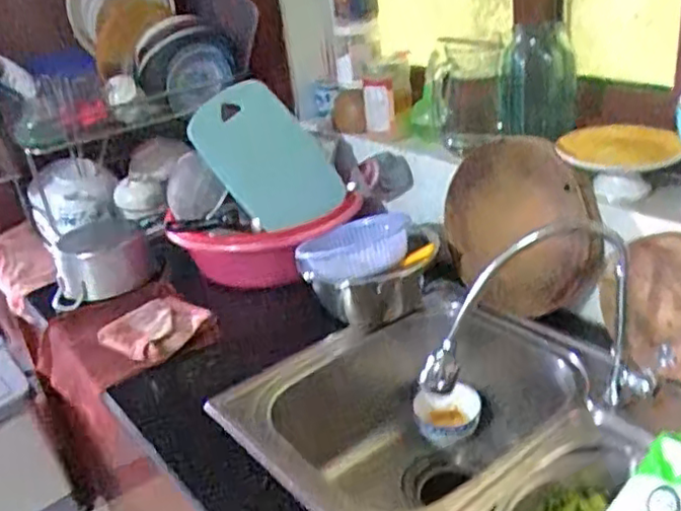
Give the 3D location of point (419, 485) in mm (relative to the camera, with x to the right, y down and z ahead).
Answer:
(132, 384, 1117)

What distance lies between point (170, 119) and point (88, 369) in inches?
23.38

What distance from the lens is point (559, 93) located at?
3.226ft

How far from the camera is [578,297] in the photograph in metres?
0.967

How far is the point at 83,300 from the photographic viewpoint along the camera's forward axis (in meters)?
1.295

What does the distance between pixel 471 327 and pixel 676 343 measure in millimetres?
296

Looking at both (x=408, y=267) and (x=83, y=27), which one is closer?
(x=408, y=267)

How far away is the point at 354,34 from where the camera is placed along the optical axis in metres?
1.257

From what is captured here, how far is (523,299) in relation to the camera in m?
0.998

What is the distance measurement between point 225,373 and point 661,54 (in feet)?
2.841

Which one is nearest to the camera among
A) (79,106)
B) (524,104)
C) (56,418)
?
(524,104)

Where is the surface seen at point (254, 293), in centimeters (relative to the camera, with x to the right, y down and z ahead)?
(-15.8, 7.1, 125.3)

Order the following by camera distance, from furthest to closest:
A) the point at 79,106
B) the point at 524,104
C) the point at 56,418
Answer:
the point at 56,418
the point at 79,106
the point at 524,104

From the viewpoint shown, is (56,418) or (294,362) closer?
(294,362)

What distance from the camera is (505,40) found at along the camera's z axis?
1025mm

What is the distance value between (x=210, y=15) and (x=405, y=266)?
64.0 cm

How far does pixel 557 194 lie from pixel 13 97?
1.165 metres

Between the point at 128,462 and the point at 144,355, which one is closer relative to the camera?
the point at 144,355

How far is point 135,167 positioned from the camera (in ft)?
5.530

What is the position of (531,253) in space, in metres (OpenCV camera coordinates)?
(0.270, -0.002, 0.934)

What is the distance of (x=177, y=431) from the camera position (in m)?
1.082

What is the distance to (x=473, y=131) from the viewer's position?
1200mm

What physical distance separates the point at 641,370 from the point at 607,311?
9.6 centimetres
